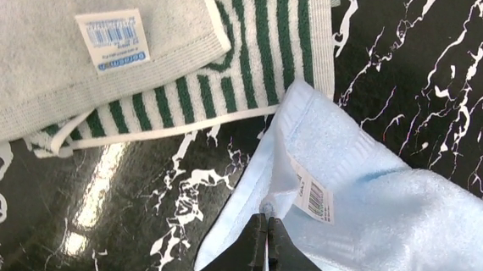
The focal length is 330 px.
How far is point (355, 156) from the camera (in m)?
0.268
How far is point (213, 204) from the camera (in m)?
0.266
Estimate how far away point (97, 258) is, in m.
0.255
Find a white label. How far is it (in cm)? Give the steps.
Pixel: (113, 35)
Edges: (106, 11), (120, 68)
Size in pixels = sqrt((120 - 106)^2 + (68 - 11)^2) = 59 px
True size ≈ 3.5 cm
Distance from the camera = focal length * true size / size in pixels = 330 * 3.5 / 59 = 19.6 cm
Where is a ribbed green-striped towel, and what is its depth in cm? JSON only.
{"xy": [277, 17], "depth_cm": 23.9}
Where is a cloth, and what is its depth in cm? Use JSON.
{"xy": [466, 247], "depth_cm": 30.7}
